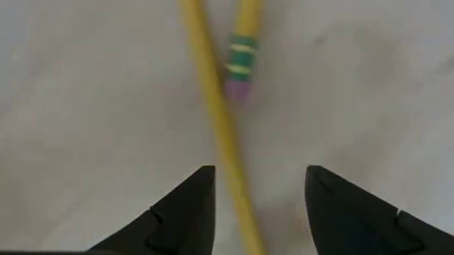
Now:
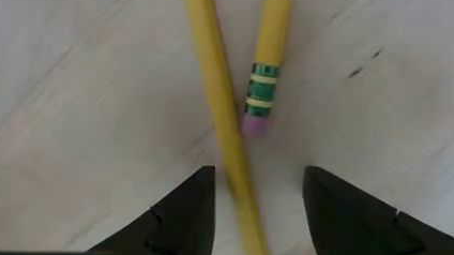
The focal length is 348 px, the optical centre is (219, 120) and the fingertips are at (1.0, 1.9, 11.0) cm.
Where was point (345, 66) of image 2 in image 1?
[309, 36]
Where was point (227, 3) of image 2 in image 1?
out of view
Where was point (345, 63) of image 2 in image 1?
[308, 35]
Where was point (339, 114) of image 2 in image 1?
[307, 78]
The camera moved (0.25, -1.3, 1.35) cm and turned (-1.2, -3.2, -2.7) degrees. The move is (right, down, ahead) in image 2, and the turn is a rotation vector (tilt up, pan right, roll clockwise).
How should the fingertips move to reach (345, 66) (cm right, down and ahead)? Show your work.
Match in image 1: (309, 36)
Lens distortion: small
With the camera's turn undone = (309, 36) rotated by (1.2, 3.2, 2.7) degrees = (335, 32)
Parallax in y = 32 - 66 = -34 px
Pixels from centre = 32 - 120 = -88 px
Depth = (focal length * move down - pixels from centre * move ahead) / parallax = (348 * (-1.3) - (-88) * 1.35) / (-34) = (-452.4 - (-118.8)) / (-34) = -333.6 / (-34) = 9.8 cm
Right of the camera = (x - centre x) * depth / focal length = (345 - 219) * 9.8 / 348 = 3.5 cm
Down from the camera = (y - centre y) * depth / focal length = (66 - 120) * 9.8 / 348 = -1.5 cm
Offset = (right, down, depth) - fingertips = (3.5, -1.5, 9.8) - (1.0, 1.9, 11.0) = (2.5, -3.4, -1.2) cm
Would the fingertips close on that exact spot? no
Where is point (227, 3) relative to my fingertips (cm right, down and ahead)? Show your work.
Match in image 1: out of view, so can't triangulate
Depth by eye: about 9.3 cm
Right of the camera = (x - centre x) * depth / focal length = (227 - 219) * 9.3 / 348 = 0.2 cm
Down from the camera = (y - centre y) * depth / focal length = (3 - 120) * 9.3 / 348 = -3.1 cm
Offset = (right, down, depth) - fingertips = (0.2, -3.1, 9.3) - (1.0, 1.9, 11.0) = (-0.8, -5.0, -1.7) cm
Would the fingertips close on that exact spot? no
